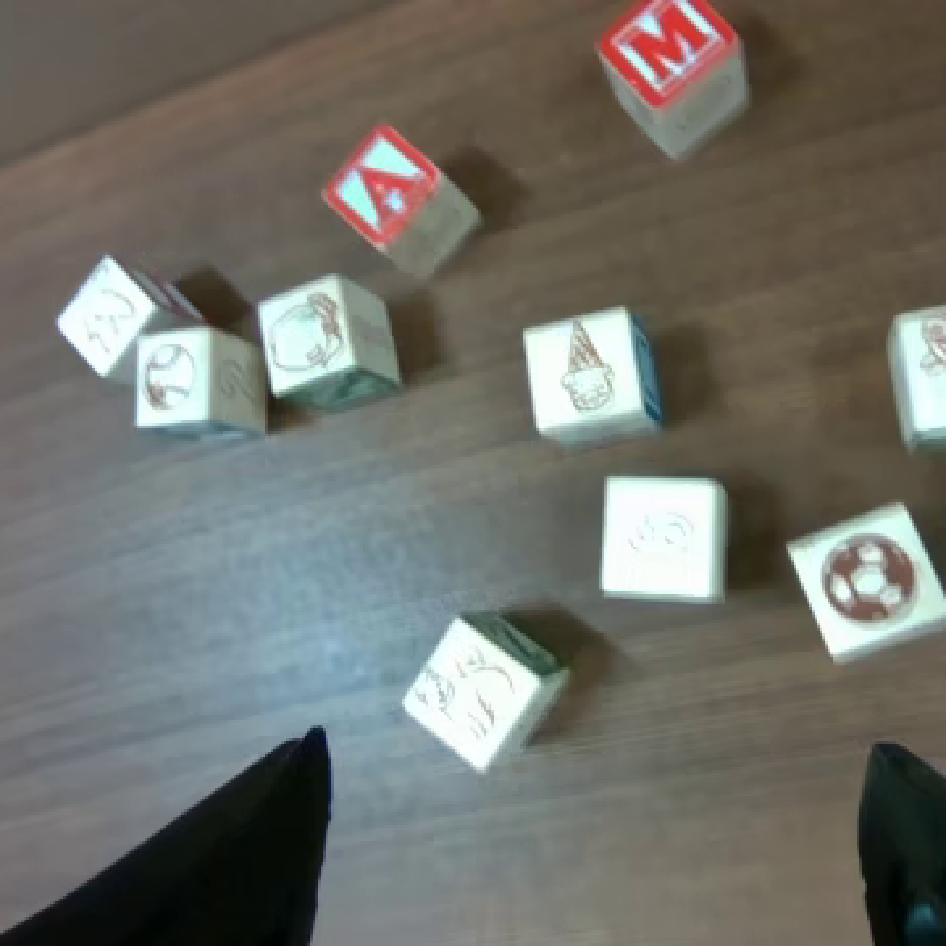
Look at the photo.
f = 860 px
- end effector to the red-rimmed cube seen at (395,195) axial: 193 millimetres
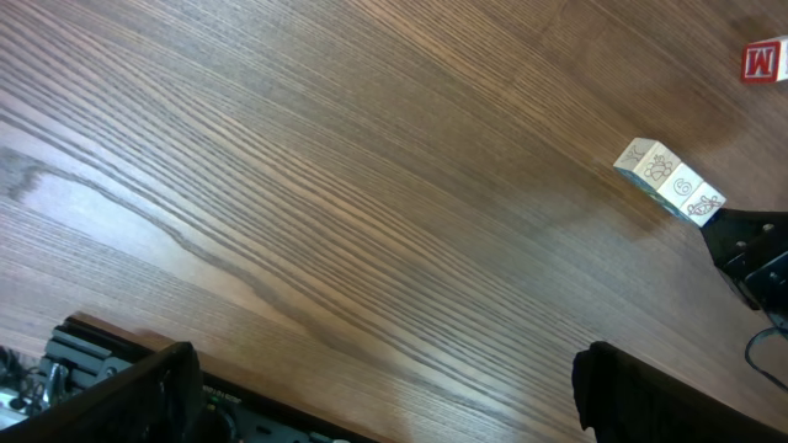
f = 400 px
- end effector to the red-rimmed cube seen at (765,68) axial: 267 millimetres
